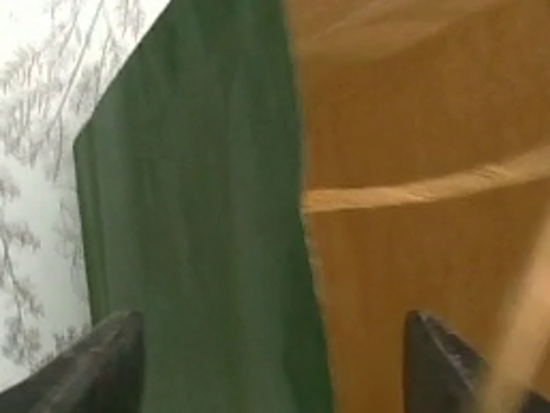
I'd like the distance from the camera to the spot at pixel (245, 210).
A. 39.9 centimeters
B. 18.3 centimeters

B

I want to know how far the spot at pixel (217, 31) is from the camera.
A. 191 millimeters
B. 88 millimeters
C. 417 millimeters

A

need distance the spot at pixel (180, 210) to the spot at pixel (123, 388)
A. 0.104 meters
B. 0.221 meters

A

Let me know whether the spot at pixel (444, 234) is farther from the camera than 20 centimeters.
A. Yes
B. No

A

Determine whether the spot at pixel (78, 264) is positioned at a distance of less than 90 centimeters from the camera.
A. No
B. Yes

B

